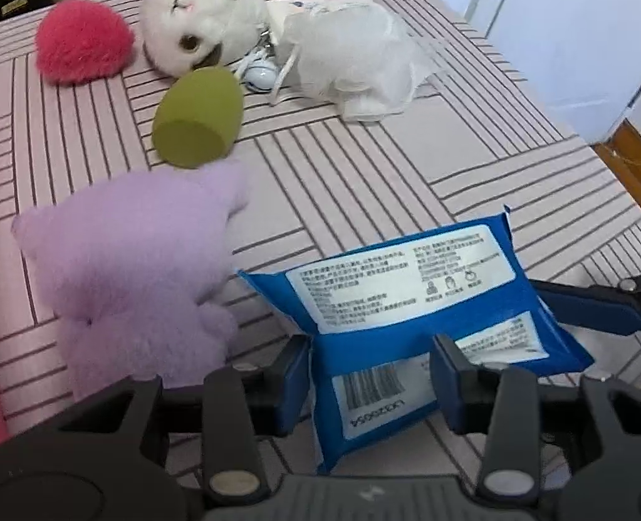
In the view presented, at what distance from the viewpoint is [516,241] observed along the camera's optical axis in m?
0.23

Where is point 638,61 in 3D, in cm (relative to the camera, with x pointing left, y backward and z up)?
(-84.0, -95.6, 53.1)

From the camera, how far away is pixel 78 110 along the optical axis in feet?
0.74

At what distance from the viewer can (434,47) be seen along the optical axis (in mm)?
310

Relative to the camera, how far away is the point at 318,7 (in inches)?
10.77

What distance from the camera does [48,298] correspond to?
0.15 metres

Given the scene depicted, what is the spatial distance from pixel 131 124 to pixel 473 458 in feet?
0.75

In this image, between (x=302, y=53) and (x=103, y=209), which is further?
(x=302, y=53)

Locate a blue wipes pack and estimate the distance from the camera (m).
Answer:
(414,296), 0.171 m

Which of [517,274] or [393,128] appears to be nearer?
[517,274]

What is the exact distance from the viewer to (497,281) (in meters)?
0.18

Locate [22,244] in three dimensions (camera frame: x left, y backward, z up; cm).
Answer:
(13.2, -17.6, 0.5)

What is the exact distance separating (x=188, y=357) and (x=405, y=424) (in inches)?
3.01

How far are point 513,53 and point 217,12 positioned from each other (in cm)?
71.7

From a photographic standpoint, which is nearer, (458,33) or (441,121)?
(441,121)

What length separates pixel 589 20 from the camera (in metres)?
0.73

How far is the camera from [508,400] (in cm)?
8.6

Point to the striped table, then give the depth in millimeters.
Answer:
[489, 153], 258 millimeters

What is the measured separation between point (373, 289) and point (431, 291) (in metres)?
0.02
